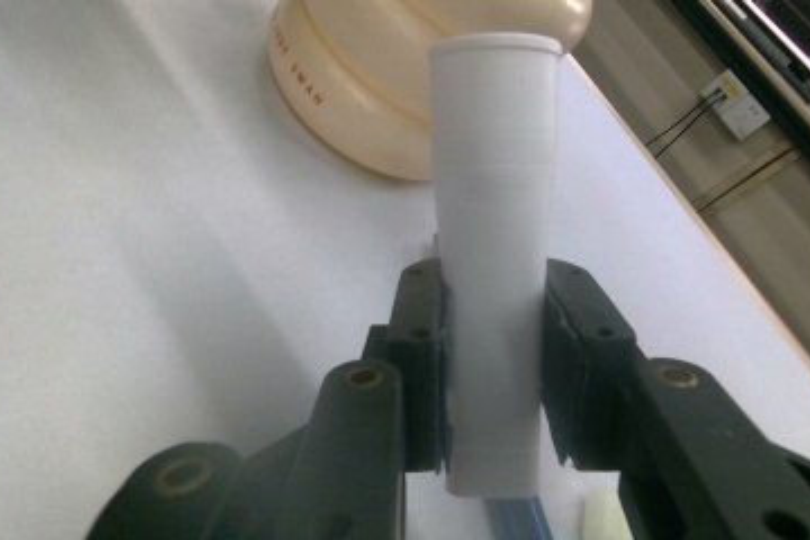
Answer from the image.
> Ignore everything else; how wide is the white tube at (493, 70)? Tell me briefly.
2.0 cm
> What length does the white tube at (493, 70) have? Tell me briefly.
Best guess, 8.6 cm.
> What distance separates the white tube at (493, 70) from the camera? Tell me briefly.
Estimated at 8.1 cm.
